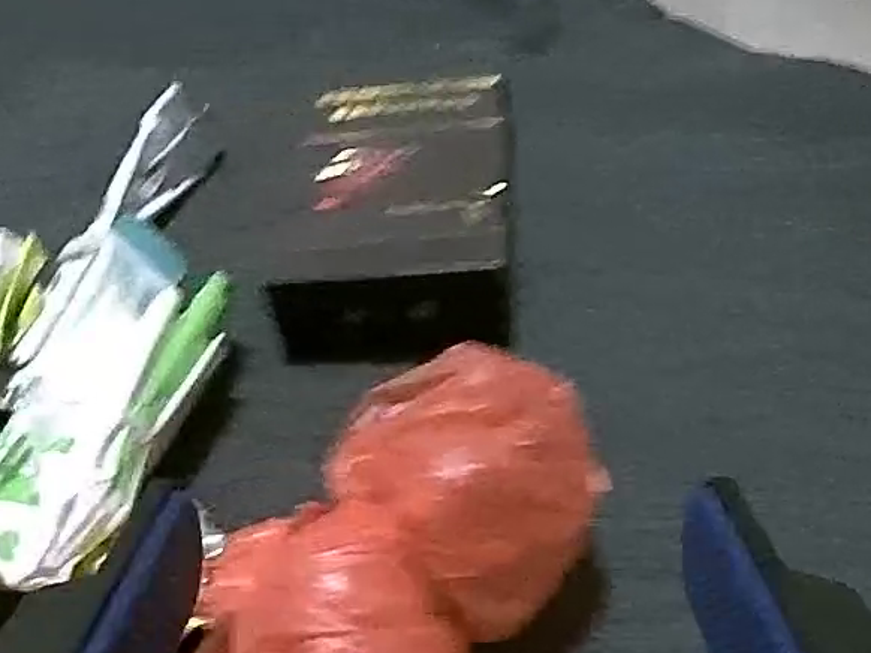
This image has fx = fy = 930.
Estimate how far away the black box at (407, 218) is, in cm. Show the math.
Real span: about 5.6 cm
Endpoints: (271, 220), (507, 218)
Span in the image = sqrt((507 - 271)^2 + (220 - 218)^2) = 236 px
Depth = focal length * real span / span in the image = 930 * 5.6 / 236 = 22.1 cm
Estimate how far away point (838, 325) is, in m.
0.198
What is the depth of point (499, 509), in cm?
12.8
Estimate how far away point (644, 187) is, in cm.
24.5
